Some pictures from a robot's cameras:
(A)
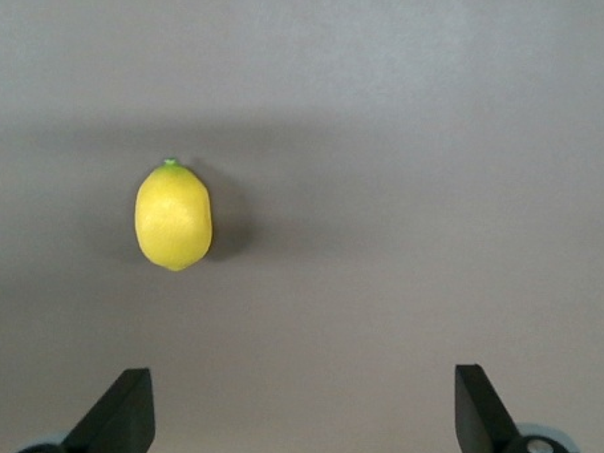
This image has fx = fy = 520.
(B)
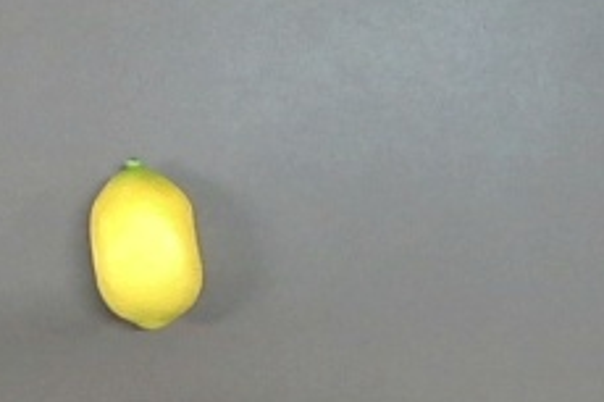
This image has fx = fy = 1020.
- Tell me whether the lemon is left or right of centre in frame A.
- Left.
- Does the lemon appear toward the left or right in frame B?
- Left.
